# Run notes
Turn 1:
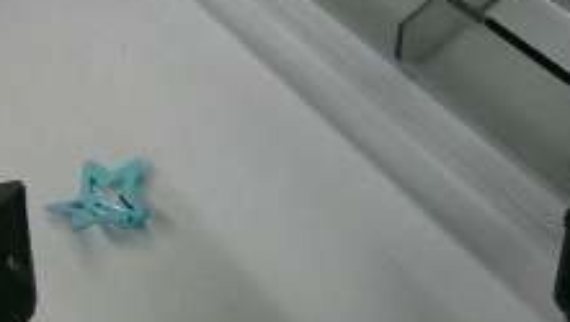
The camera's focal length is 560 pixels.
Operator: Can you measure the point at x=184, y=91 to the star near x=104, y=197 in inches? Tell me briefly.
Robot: Looks like 1.5 in.
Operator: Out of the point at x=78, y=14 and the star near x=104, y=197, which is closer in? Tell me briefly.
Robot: Going with the star near x=104, y=197.
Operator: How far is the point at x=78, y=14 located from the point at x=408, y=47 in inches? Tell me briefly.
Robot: About 4.3 in apart.
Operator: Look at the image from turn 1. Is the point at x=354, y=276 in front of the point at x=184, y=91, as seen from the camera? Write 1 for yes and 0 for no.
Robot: 1
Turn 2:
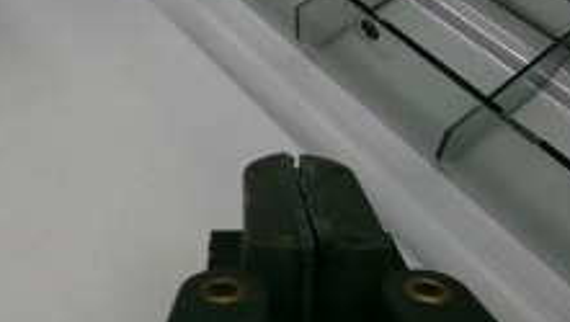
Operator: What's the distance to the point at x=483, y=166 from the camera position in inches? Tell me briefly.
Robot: Approximately 5.7 in.
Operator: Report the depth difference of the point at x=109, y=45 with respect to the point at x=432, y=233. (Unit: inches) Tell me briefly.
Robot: 1.5 in.
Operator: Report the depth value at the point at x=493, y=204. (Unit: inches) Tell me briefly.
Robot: It's about 6.1 in away.
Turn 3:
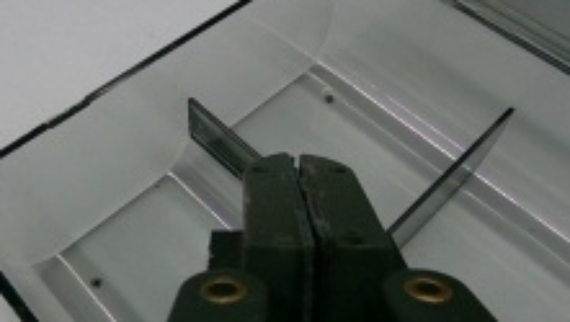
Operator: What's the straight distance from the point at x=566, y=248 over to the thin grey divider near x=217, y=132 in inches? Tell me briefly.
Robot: It's about 3.9 in.
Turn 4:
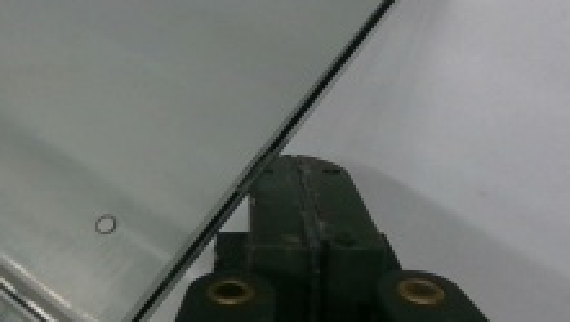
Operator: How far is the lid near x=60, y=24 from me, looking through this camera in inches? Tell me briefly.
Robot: The lid near x=60, y=24 sits about 5.5 in away.
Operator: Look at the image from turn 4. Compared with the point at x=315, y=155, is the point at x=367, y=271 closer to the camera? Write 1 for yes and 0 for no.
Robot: 1
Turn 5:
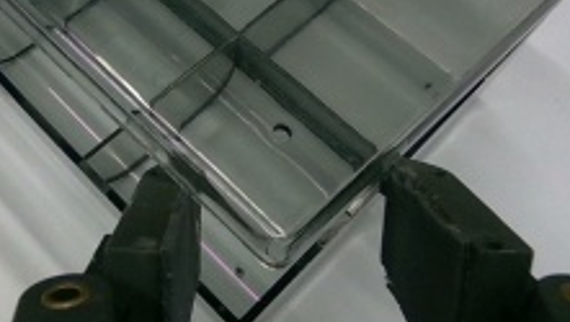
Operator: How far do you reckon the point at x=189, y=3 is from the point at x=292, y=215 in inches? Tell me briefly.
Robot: Best guess: 2.9 in.
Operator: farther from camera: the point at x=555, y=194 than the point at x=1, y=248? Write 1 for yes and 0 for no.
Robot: 1
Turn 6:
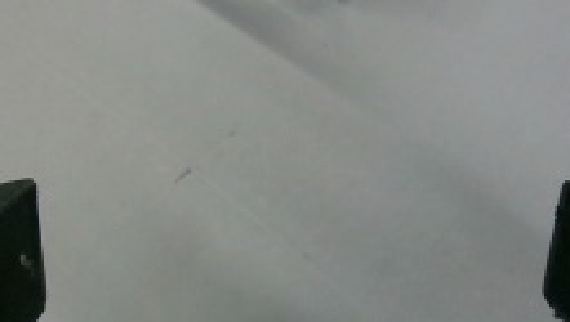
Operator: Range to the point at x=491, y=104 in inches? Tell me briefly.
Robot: 6.7 in, roughly.
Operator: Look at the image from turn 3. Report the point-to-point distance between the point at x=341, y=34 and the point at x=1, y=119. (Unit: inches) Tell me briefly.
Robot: It comes to 4.4 in.
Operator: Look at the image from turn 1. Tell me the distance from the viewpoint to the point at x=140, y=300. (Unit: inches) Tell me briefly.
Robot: The point at x=140, y=300 sits about 5.4 in away.
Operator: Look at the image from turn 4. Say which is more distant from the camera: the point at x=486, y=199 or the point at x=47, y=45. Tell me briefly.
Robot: The point at x=47, y=45 sits farther back.
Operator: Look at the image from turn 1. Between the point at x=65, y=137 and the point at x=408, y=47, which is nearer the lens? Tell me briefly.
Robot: The point at x=408, y=47 is closer to the camera.
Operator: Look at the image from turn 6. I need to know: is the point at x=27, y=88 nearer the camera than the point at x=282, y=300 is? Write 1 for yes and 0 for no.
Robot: 0
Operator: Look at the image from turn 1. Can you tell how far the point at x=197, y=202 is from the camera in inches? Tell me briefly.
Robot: I'd say 5.8 in.
